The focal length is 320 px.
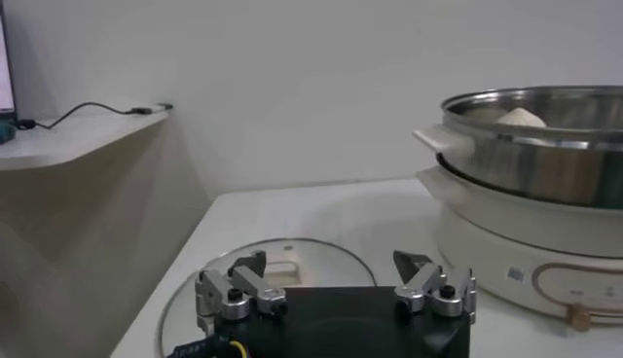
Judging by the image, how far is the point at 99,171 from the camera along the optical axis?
30.53 inches

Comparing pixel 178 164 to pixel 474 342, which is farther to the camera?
pixel 178 164

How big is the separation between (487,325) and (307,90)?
54.1 centimetres

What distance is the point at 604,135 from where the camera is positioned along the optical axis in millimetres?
269

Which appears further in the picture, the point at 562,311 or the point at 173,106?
the point at 173,106

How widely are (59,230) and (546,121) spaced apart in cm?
111.5

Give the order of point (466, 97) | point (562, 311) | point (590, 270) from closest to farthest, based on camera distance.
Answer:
point (590, 270), point (562, 311), point (466, 97)

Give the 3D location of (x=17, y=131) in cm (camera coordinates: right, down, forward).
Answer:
(-55.2, -9.3, 58.7)

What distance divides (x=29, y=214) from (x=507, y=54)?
3.949 feet

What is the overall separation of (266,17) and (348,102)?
0.794 feet

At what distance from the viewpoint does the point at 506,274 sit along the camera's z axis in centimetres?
36.4

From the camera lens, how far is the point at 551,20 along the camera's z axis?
2.103 ft

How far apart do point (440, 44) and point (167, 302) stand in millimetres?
685

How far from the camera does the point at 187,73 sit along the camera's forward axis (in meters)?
0.693

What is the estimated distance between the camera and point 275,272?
1.333 ft

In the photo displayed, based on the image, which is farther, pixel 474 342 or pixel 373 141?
pixel 373 141

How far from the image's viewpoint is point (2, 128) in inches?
19.47

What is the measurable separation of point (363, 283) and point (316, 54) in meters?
0.473

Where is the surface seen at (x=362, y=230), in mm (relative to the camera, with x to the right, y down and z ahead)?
(86, 86, 574)

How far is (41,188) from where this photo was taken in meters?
0.791

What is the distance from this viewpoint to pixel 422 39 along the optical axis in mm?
657

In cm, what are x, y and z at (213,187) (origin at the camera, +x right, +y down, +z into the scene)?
(-25.0, 1.3, 79.1)

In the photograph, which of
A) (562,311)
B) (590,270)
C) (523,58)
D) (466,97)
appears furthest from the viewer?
(523,58)
